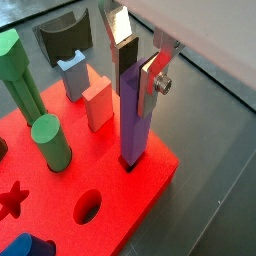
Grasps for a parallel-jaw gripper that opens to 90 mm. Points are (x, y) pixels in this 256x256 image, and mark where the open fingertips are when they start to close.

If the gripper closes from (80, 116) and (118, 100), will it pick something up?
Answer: Yes

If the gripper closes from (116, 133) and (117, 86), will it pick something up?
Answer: No

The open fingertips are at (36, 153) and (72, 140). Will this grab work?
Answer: Yes

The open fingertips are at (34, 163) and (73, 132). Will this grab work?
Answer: Yes

